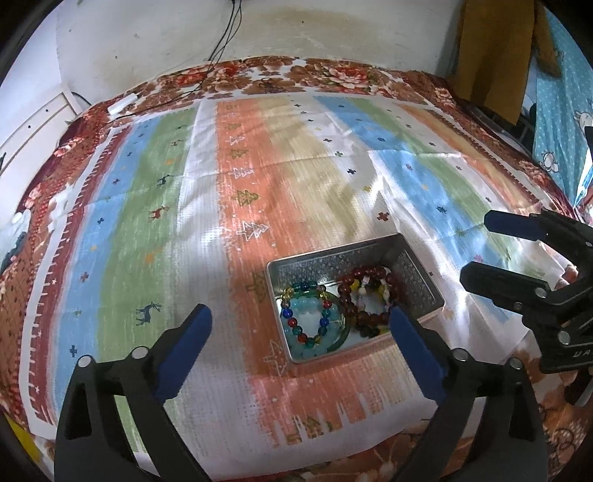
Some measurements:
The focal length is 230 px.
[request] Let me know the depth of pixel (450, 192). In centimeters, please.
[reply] 38.9 cm
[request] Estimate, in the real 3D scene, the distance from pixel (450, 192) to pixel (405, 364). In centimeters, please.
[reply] 36.3 cm
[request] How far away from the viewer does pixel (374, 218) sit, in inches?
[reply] 12.8 in
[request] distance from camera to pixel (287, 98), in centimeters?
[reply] 62.2 cm
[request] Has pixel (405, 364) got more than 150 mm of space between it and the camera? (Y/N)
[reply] Y
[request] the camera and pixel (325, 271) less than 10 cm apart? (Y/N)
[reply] N
